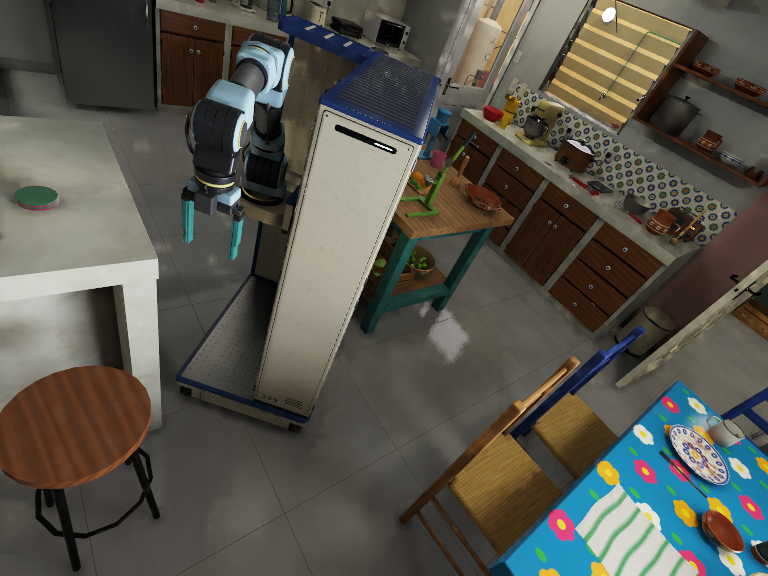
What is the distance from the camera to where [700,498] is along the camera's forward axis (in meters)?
1.352

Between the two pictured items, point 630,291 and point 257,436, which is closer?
point 257,436

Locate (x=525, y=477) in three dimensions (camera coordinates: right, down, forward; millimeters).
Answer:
(551, 738, 1541)

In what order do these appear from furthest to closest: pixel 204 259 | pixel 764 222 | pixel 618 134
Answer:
pixel 618 134 > pixel 764 222 > pixel 204 259

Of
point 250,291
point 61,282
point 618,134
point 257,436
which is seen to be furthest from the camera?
point 618,134

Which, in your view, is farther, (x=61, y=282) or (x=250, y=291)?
(x=250, y=291)

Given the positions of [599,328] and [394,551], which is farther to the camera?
[599,328]

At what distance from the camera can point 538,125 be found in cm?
341.9

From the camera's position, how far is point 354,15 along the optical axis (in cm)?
453.9

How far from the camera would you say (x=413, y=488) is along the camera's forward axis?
1835mm

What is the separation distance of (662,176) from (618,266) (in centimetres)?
86.8

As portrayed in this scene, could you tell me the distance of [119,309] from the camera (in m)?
1.285

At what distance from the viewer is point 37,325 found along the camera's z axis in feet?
4.166

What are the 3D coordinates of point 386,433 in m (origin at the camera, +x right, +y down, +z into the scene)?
(0.013, 0.733, 1.995)

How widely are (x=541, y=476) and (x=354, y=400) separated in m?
0.940

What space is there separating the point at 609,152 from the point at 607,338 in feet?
5.173

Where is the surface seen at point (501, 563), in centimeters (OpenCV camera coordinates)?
(29.4, 68.8, 99.0)

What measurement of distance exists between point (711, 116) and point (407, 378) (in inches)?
112.90

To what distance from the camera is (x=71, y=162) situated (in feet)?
4.046

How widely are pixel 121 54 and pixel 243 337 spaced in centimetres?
273.4

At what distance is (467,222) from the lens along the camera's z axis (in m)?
2.116

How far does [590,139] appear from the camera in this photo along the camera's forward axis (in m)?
3.474

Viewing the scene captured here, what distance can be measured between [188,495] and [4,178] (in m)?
1.215
